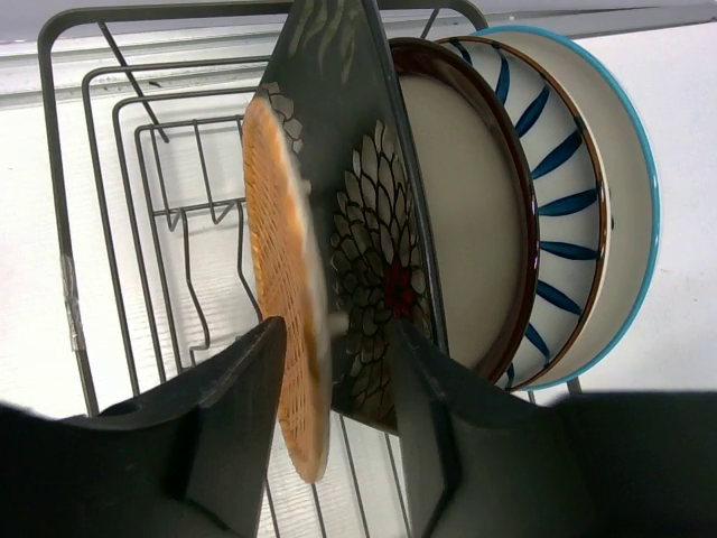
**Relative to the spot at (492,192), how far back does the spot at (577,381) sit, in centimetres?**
20.0

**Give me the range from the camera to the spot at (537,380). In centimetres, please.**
21.5

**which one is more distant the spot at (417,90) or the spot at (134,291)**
spot at (134,291)

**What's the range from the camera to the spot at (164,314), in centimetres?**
31.2

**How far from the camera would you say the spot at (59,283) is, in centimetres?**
30.1

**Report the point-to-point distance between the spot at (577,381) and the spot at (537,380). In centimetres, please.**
20.0

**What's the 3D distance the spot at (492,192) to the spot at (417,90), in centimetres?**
6.9

